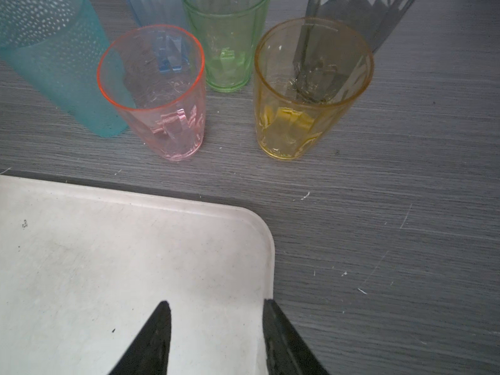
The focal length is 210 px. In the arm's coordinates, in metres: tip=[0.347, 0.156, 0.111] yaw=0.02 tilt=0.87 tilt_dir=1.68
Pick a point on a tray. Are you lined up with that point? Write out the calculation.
Tray: at (50, 288)
Going straight down, the gripper lands at: (234, 297)
Offset right in the image ≈ -0.172 m
Offset up in the image ≈ 0.005 m
Image right, in the arm's axes = (cos(yaw), sin(yaw)) = (cos(0.02), sin(0.02)) = (1.000, 0.020)
Image up, in the arm's axes = (-sin(yaw), cos(yaw)) = (-0.020, 1.000)
Move = offset right × image right + offset up × image up = -0.172 × (1.000, 0.020) + 0.005 × (-0.020, 1.000) = (-0.172, 0.002) m
New position = tip + move = (0.347, 0.156) + (-0.172, 0.002) = (0.175, 0.158) m
Length of the move = √((-0.172)² + 0.002²) = 0.172 m
Lined up (within 0.02 m)? 0.172 ≥ 0.02, so no
